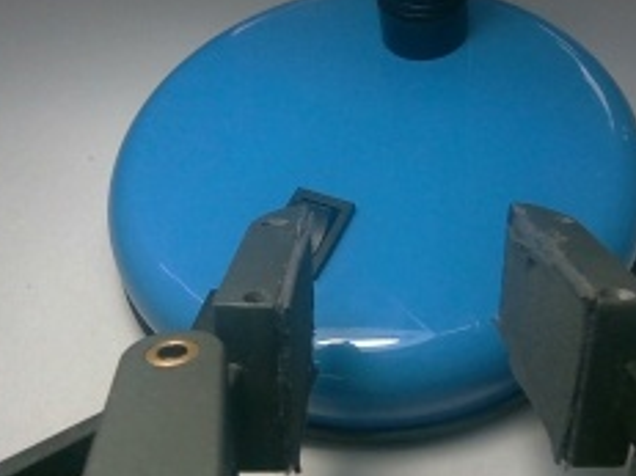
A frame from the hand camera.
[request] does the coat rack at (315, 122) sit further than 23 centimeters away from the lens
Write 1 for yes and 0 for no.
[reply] Not in this picture
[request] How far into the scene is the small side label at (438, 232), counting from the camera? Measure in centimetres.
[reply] No small side label in this image
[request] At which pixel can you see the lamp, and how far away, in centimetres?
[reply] (381, 191), 13.9 centimeters
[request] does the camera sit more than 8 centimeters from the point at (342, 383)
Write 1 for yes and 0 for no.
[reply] 1
